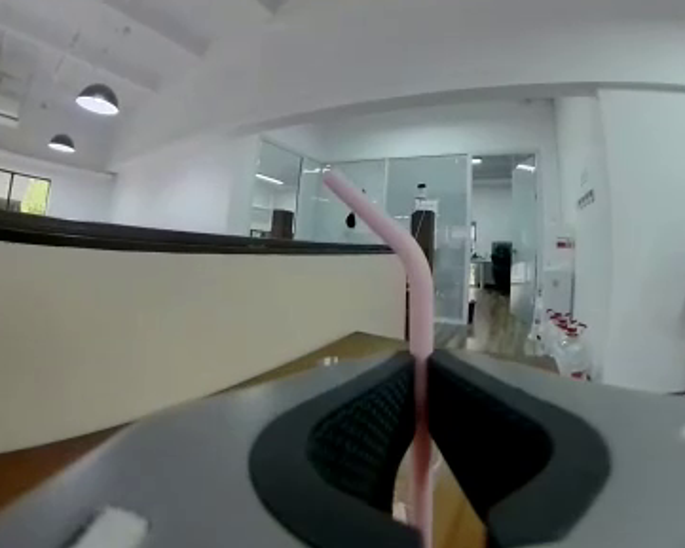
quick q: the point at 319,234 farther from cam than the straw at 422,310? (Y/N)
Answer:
Y.
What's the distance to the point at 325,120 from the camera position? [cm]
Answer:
Approx. 250.5 cm.
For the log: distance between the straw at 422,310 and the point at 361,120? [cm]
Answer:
Approx. 480.9 cm.
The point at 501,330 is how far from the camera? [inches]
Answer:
Approx. 132.0 in.
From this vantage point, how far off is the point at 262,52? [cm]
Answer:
Approx. 271.5 cm.
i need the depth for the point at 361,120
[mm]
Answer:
Approx. 4221 mm.
